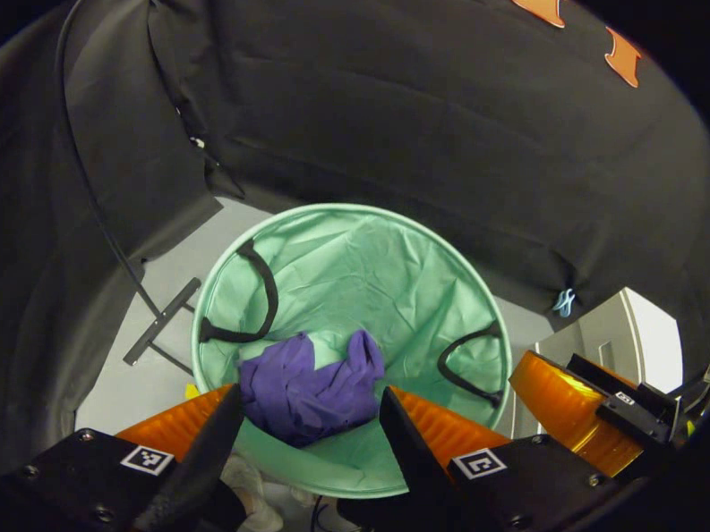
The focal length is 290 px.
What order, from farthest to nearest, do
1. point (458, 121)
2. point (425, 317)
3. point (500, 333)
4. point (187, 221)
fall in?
1. point (187, 221)
2. point (458, 121)
3. point (425, 317)
4. point (500, 333)

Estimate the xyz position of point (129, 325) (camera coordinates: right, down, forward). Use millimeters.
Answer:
(-571, 171, 551)

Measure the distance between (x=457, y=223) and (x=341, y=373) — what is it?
61.1 cm

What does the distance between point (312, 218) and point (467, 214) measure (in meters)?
0.601

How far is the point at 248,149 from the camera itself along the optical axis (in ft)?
2.381

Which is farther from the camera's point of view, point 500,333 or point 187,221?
point 187,221

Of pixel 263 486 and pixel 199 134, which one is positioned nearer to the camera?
pixel 263 486

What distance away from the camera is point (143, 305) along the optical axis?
1.946 feet

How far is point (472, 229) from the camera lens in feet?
2.732

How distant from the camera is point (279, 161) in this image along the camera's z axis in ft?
2.465

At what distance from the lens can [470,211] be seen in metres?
0.786

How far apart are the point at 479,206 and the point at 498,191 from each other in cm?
8.0

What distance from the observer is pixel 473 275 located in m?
0.372

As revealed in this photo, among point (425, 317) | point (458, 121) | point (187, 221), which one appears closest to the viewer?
point (425, 317)

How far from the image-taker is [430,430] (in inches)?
3.91

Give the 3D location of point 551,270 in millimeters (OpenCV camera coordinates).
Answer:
(694, 11, 830)

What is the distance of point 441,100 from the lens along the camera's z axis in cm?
53.3

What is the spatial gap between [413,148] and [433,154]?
0.182ft

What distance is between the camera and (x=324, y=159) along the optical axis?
72.9cm

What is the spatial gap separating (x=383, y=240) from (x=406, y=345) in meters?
0.233

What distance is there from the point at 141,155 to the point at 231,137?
0.869 ft

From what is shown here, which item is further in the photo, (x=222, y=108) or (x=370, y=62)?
(x=222, y=108)

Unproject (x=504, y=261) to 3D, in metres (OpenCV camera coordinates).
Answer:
(0.514, -0.020, 0.886)
